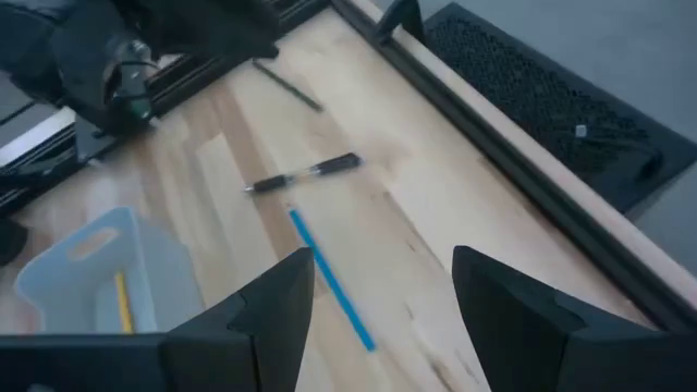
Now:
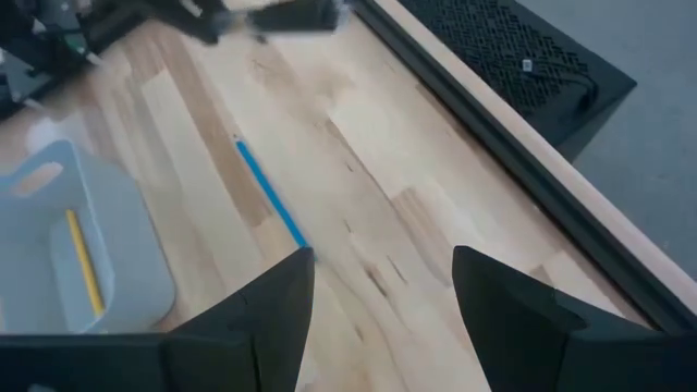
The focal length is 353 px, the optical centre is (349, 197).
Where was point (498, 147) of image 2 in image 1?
[579, 233]
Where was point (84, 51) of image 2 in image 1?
[147, 115]
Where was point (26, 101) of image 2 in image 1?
[90, 161]
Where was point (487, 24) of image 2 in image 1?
[534, 89]
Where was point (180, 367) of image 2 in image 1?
on the gripper
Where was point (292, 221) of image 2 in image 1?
[347, 301]
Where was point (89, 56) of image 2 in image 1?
[152, 119]
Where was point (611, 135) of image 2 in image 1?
[666, 197]
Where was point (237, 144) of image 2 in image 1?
[291, 213]
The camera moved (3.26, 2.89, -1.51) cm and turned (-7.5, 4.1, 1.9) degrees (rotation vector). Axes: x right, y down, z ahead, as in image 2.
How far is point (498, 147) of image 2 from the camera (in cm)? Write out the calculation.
Match in image 1: (579, 233)
Lens distortion: small
Without the rotation = (579, 233) rotated by (7.5, -4.1, -1.9) degrees = (544, 179)
Shift in x = 544 - 498 = 46 px
Pixels from centre = 544 - 349 = 195 px
Depth = (focal length × move right - pixels from centre × move ahead) / shift = (353 × 3.26 - 195 × (-1.51)) / 46 = (1150.78 - (-294.45)) / 46 = 1445.23 / 46 = 31.4 cm
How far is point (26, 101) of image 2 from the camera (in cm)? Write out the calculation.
Match in image 1: (90, 161)
Lens distortion: small
Without the rotation = (90, 161) rotated by (7.5, -4.1, -1.9) degrees = (41, 120)
Shift in y = 120 - 101 = 19 px
Pixels from centre = 120 - 197 = -77 px
Depth = (focal length × move down - pixels from centre × move ahead) / shift = (353 × 2.89 - (-77) × (-1.51)) / 19 = (1020.17 - 116.27) / 19 = 903.9 / 19 = 47.6 cm
